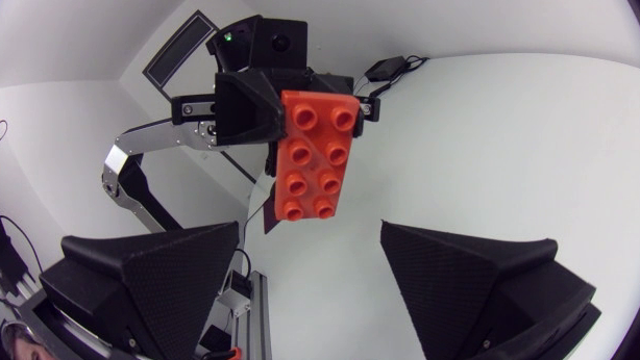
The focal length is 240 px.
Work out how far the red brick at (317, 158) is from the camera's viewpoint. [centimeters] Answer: 10.4 centimeters
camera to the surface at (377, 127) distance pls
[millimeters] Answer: 696 millimeters
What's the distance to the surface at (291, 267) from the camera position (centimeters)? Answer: 50.9 centimeters
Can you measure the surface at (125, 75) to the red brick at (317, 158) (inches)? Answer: 129.7 inches
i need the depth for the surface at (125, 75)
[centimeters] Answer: 197.8 centimeters
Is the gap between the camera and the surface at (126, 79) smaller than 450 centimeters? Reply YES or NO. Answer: YES
